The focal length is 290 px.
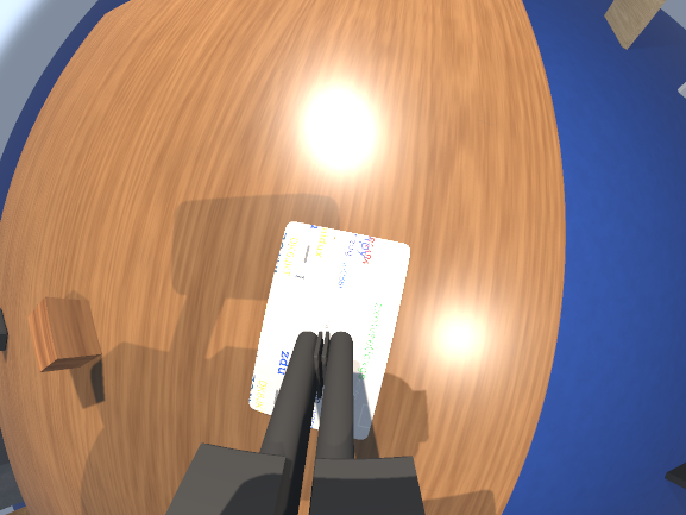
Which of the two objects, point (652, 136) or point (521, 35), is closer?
point (521, 35)

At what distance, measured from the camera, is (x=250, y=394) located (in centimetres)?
11.4

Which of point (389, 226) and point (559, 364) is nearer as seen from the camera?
point (389, 226)

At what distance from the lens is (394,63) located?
133 mm

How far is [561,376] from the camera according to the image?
0.73m

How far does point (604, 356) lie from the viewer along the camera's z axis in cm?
71.2

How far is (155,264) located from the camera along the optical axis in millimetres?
130

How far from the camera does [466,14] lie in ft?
0.44

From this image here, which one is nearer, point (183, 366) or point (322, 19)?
point (183, 366)

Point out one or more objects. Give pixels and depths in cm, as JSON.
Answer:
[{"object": "card", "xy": [332, 300], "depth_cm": 11.6}, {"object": "cube", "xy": [63, 334], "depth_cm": 10.3}]

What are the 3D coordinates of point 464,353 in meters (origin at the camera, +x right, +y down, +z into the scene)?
(0.050, 0.040, 0.107)

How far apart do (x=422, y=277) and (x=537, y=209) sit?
6.6cm

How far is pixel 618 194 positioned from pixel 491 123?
4.207ft

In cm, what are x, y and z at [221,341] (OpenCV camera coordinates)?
(-5.5, 3.8, 12.0)

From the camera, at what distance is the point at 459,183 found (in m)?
0.12

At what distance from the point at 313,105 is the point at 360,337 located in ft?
0.37

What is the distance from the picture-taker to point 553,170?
0.373 feet

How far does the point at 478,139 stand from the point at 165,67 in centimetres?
22.3
